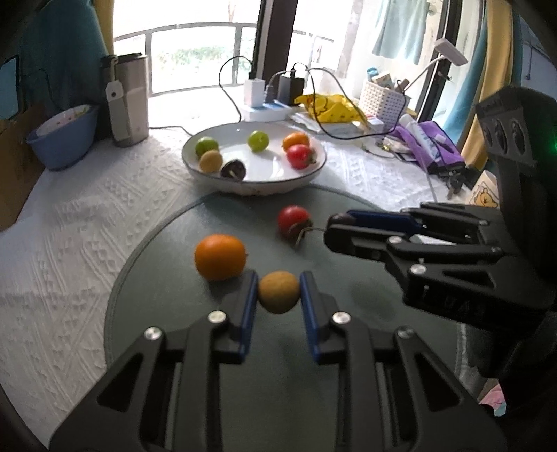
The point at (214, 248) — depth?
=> Around 0.136 meters
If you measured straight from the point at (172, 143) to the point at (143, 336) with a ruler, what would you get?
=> Around 0.315 meters
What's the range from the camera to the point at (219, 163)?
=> Around 0.226 meters
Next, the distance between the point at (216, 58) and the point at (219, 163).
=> Around 1.810 meters
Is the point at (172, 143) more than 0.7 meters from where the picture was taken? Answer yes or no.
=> No
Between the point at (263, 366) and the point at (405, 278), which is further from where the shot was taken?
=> The point at (263, 366)
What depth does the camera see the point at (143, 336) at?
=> Around 0.061 meters
